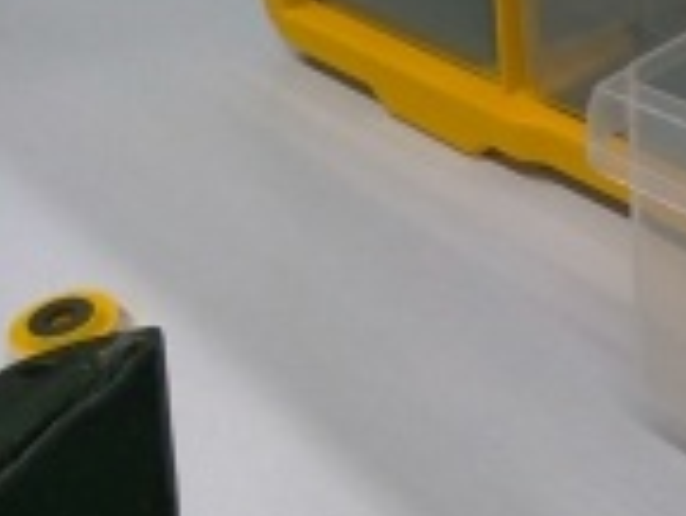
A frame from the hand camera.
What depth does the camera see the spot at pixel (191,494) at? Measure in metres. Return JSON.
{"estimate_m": 0.260}
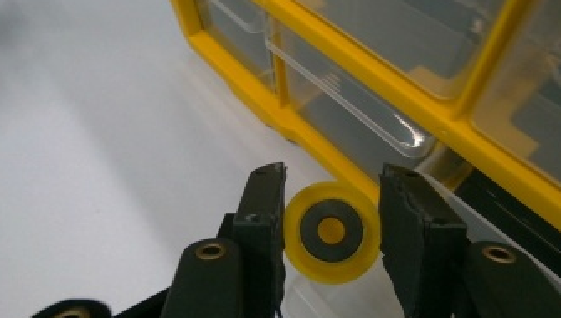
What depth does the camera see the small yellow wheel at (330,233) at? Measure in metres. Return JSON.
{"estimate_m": 0.086}
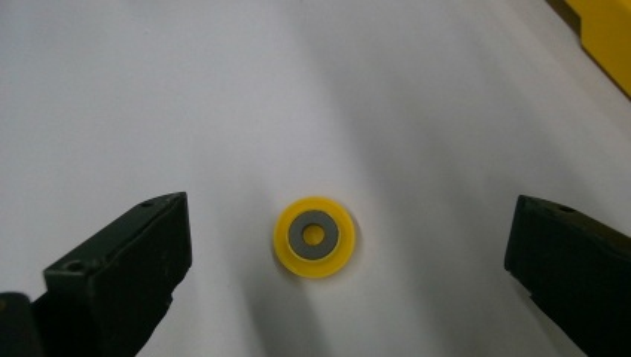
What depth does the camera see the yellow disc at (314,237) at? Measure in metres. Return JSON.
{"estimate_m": 0.121}
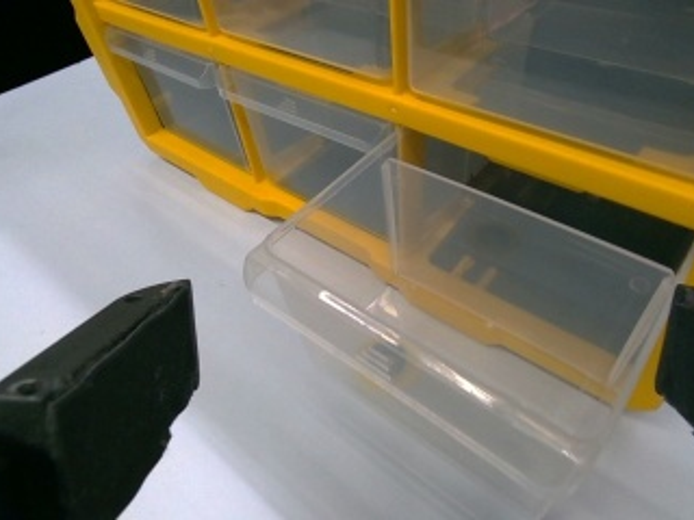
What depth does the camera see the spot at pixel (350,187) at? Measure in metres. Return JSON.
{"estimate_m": 0.186}
